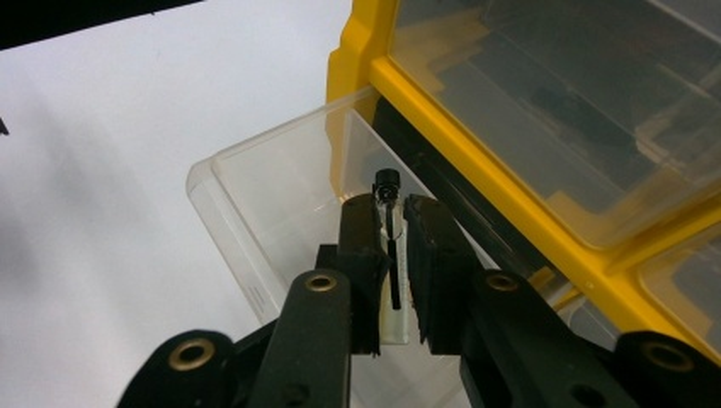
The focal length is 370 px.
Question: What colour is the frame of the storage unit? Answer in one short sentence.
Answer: The frame is yellow.

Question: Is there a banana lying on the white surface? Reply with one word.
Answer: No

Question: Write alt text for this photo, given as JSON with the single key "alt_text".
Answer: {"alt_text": "A robot gripper holds a small object over a clear plastic container beside a storage unit."}

Question: Depth ordering question: the point at (473, 308) in front of the black cap at (388, 181) relative to the camera? Reply YES or NO.
Answer: YES

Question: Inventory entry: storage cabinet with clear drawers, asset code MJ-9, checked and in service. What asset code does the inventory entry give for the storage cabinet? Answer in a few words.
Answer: MJ-9

Question: Depth check: is the point at (196, 259) in front of the drawer at (255, 211) from the camera's point of view? Reply YES or NO.
Answer: NO

